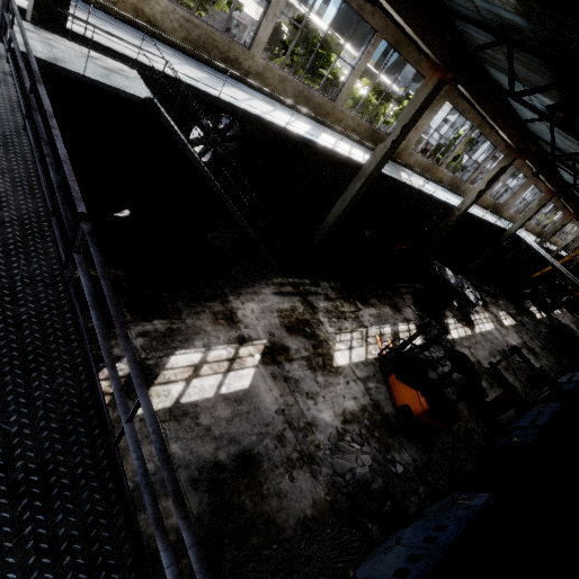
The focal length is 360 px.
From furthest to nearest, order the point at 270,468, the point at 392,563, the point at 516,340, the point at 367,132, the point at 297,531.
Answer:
the point at 516,340, the point at 367,132, the point at 270,468, the point at 297,531, the point at 392,563

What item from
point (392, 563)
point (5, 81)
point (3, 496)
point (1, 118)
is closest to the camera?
point (3, 496)

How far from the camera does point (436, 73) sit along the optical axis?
1134cm

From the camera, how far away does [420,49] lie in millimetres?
13769

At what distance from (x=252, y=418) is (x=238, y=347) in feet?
6.28

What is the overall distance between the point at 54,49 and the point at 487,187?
19048 mm

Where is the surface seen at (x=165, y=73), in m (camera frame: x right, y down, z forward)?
(-2.71, -4.71, 8.08)

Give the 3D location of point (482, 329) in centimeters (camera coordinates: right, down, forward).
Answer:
(1105, 234, 2008)

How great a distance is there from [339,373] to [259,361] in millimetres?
2666

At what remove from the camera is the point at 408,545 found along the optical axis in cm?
607

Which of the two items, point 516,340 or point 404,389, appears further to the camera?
point 516,340

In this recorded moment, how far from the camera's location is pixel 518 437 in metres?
10.5

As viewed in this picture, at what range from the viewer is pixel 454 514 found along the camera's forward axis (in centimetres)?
694

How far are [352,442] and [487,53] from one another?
618 inches

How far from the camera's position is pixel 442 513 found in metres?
7.12

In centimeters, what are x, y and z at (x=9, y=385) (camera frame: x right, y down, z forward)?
(-161, 56, 214)

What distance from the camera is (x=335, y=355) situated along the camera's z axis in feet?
36.0

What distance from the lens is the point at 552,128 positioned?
1594 cm

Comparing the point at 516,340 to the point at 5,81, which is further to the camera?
the point at 516,340

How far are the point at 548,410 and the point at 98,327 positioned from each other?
15.2 m

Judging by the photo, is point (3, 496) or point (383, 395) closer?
point (3, 496)

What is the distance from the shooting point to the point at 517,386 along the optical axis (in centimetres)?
1685

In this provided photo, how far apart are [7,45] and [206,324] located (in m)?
6.07
